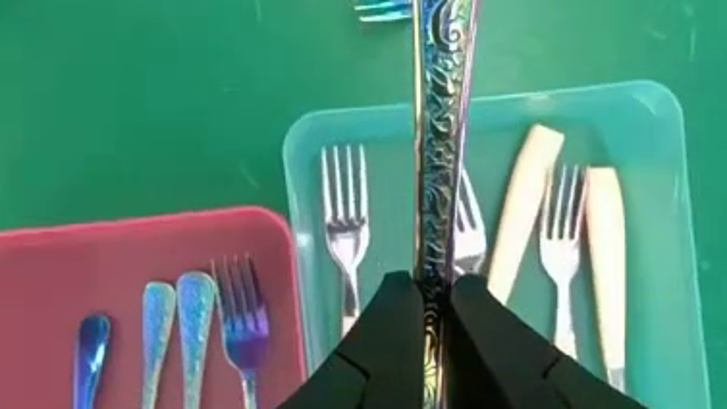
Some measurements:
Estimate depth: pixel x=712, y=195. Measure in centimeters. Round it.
35 centimeters
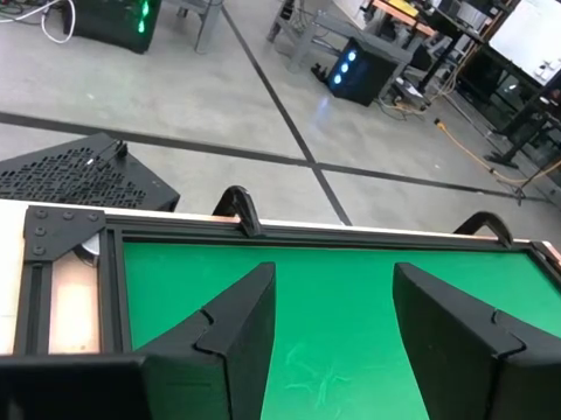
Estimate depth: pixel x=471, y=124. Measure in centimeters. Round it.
489 centimeters
